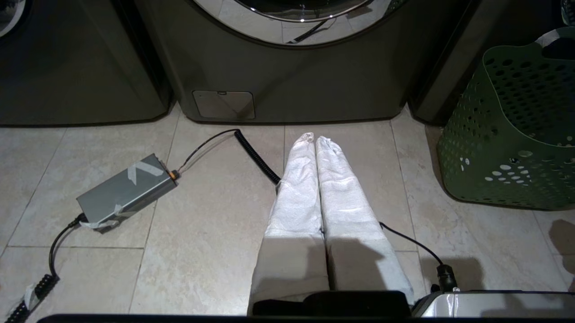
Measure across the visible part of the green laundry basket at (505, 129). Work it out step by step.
Physical size ≈ 38.4 cm
Endpoints: (505, 45), (505, 206)
Size in pixels = 206 - 45 = 161 px
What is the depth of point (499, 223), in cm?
74.7
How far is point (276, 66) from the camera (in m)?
0.698
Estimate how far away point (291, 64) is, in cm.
69.7
